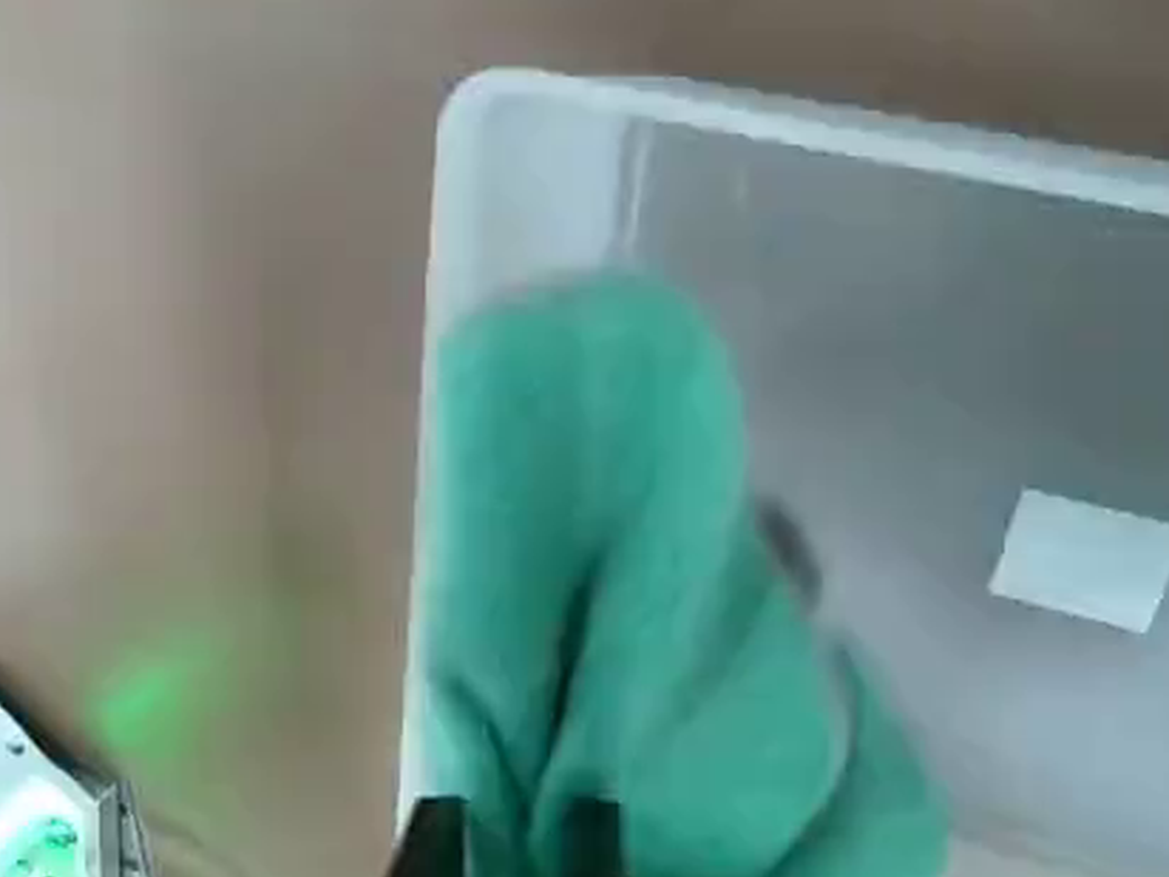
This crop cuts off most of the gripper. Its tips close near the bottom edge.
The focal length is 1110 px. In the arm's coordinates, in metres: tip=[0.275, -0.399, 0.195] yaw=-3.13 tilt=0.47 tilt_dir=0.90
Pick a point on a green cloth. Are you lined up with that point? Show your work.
Green cloth: pixel (631, 603)
Where the gripper would land: (519, 858)
Error right in the picture: about 0.010 m
Error up in the picture: about 0.033 m
Picture right, in the arm's axes = (cos(yaw), sin(yaw)) = (cos(-3.13), sin(-3.13)) = (-1.000, -0.012)
Picture up, in the arm's axes = (-sin(yaw), cos(yaw)) = (0.012, -1.000)
Move = error right * picture right + error up * picture up = 0.010 * (-1.000, -0.012) + 0.033 * (0.012, -1.000) = (-0.010, -0.033) m
Target = tip + move = (0.275, -0.399) + (-0.010, -0.033) = (0.265, -0.432) m
Distance to move = sqrt((-0.010)^2 + (-0.033)^2) = 0.034 m
Lined up (within 0.02 m)? 0.034 >= 0.02, so no
